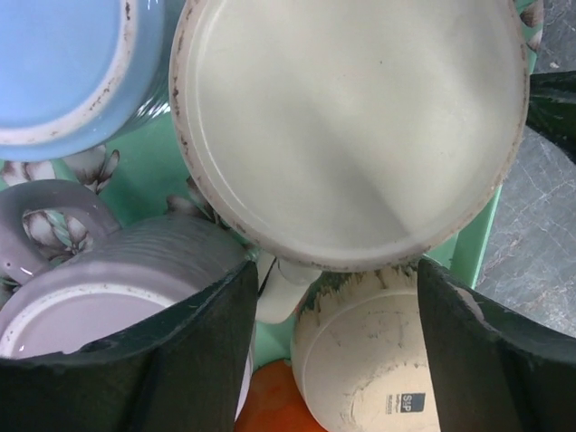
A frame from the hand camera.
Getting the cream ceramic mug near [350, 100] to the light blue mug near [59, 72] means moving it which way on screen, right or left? left
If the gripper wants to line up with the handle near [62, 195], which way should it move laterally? left
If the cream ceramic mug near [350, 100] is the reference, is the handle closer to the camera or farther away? farther
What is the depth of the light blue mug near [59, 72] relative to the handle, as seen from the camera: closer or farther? closer
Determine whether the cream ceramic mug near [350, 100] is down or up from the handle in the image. up
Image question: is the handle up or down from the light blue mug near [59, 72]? down
